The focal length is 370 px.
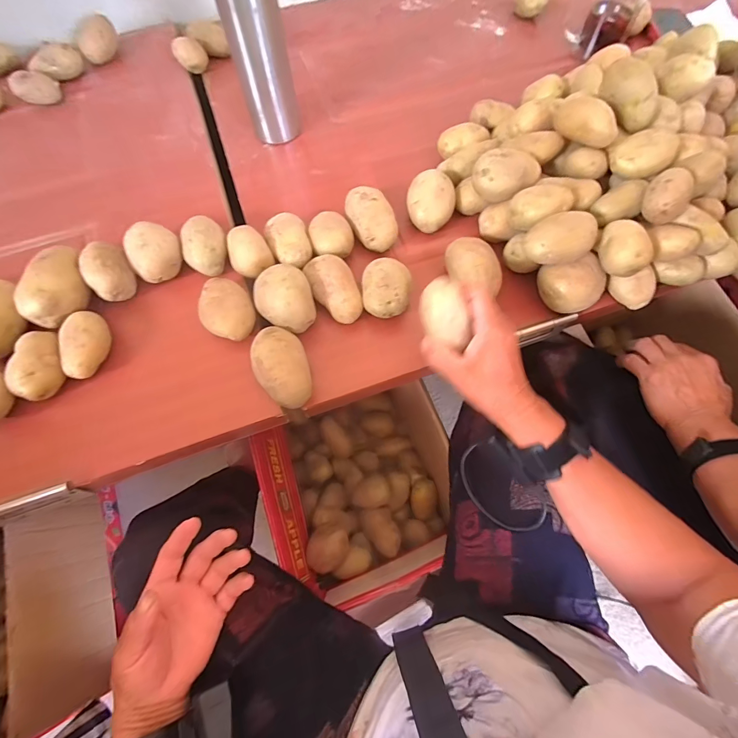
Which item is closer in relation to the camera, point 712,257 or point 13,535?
point 712,257

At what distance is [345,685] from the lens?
36.7 centimetres

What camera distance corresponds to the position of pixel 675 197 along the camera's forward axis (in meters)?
0.374

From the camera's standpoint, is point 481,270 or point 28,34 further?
point 28,34

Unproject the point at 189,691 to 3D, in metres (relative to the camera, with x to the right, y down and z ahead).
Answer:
(-0.149, 0.267, 0.309)

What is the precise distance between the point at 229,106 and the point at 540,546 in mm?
751

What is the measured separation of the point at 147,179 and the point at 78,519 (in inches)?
20.03

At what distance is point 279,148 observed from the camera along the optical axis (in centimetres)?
56.6

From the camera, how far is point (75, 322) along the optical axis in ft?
1.292

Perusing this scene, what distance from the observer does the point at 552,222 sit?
382 mm

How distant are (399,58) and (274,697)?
899mm

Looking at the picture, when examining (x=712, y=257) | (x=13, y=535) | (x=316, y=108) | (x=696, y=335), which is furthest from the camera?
(x=696, y=335)

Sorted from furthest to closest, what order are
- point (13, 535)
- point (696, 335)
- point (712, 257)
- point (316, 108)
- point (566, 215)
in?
point (696, 335) > point (316, 108) > point (13, 535) > point (712, 257) > point (566, 215)

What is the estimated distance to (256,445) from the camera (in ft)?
1.791

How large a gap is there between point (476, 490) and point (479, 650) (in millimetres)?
170

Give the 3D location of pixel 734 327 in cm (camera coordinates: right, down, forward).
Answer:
(60.5, -6.8, 61.6)

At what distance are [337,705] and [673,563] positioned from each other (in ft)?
1.048

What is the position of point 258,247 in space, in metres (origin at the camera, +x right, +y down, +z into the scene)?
(-0.127, -0.139, 0.427)

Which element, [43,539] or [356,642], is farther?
[43,539]

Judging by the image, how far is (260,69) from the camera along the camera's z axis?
47.6cm

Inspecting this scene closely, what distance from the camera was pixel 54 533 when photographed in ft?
1.708

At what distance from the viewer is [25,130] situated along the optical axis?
22.45 inches

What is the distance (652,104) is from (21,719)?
101.3 centimetres
